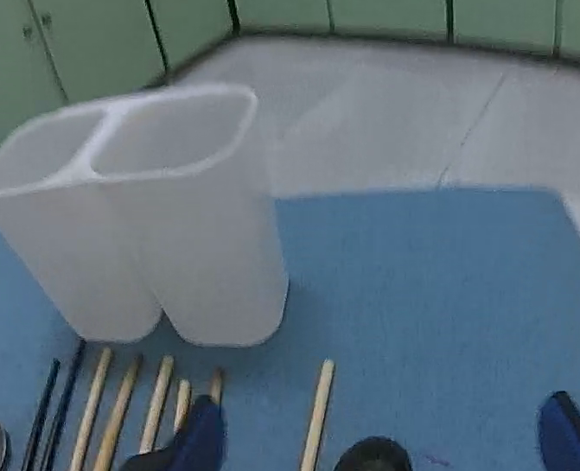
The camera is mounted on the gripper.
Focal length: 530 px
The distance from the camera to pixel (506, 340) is 10.0 in.
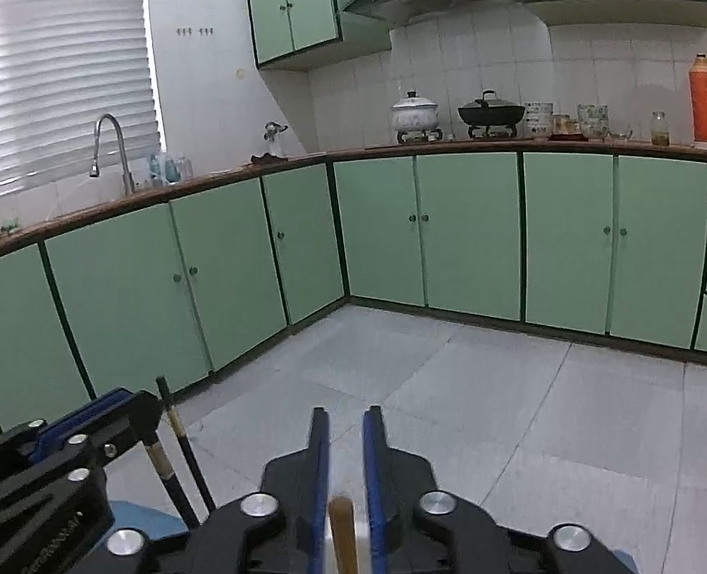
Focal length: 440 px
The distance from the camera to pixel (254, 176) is 67.0 in.
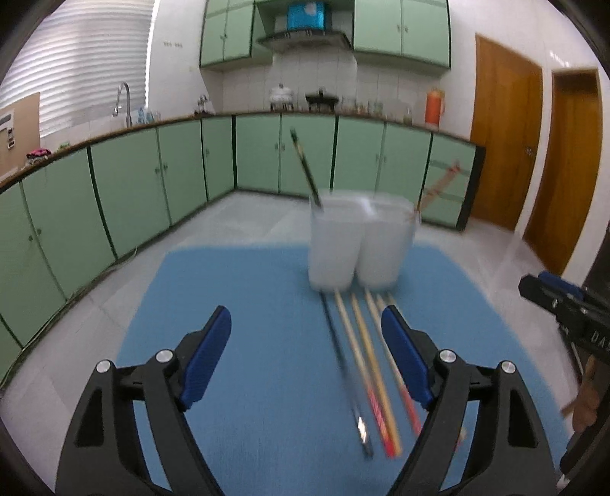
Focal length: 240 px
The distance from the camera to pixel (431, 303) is 12.4 in.
